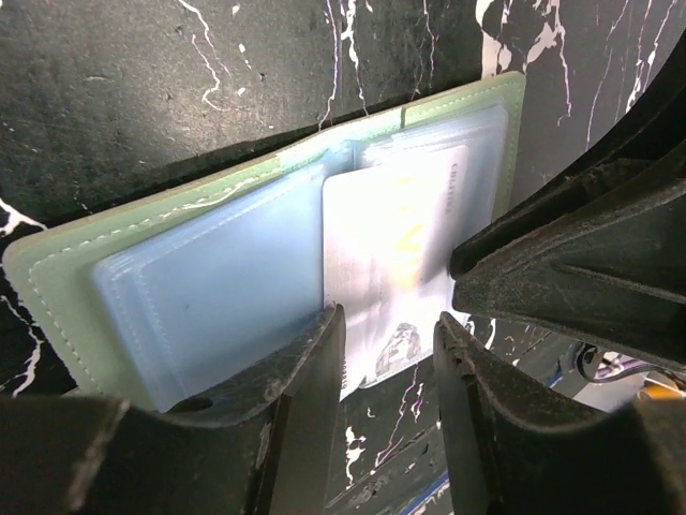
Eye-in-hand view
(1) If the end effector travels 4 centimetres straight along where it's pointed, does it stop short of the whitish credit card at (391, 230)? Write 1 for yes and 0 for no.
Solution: 0
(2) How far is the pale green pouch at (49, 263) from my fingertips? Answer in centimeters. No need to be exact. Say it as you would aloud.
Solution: nine centimetres
